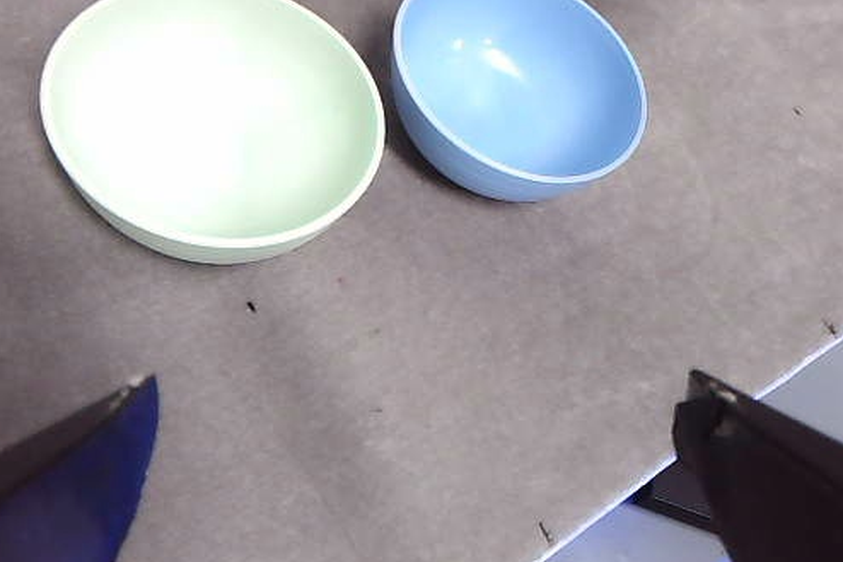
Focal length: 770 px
- Measure the width of the green bowl @ (214, 115) from the image. Tell me briefly.
- Close to 0.137 metres.
- how far away is the green bowl @ (214, 115) from the camera in this shot
Tell me briefly.
- 0.381 metres.
- i need the depth for the blue bowl @ (517, 87)
Tell me briefly.
- About 0.450 metres.
